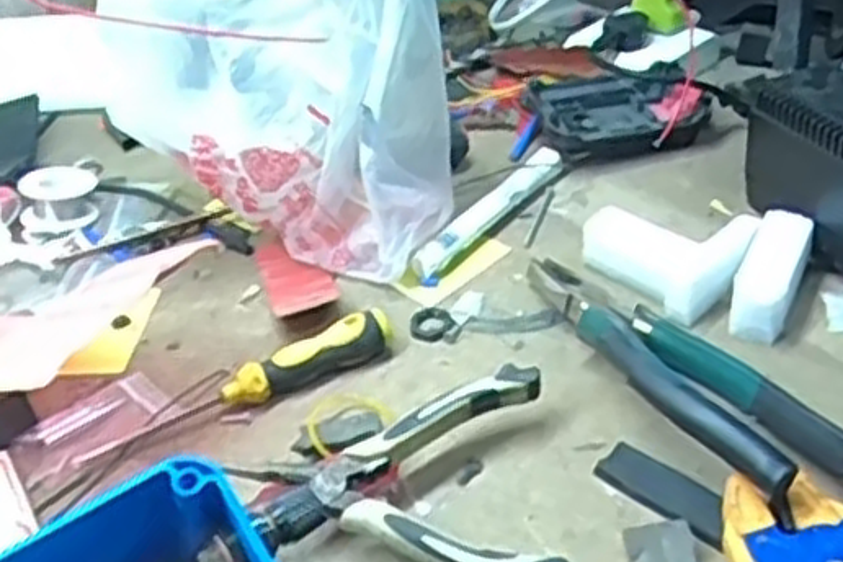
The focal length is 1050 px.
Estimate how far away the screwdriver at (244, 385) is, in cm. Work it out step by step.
Edge pixels: (81, 461), (389, 324)
Actual span across the view: about 16.6 cm
Span in pixels = sqrt((389 - 81)^2 + (461 - 324)^2) = 337 px
Depth = focal length * actual span / span in pixels = 1050 * 16.6 / 337 = 51.7 cm
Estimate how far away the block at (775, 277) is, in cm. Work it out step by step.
Edge pixels: (790, 211), (746, 340)
Actual span across the view: about 7.2 cm
Span in pixels = sqrt((790 - 746)^2 + (340 - 211)^2) = 136 px
Depth = focal length * actual span / span in pixels = 1050 * 7.2 / 136 = 55.6 cm
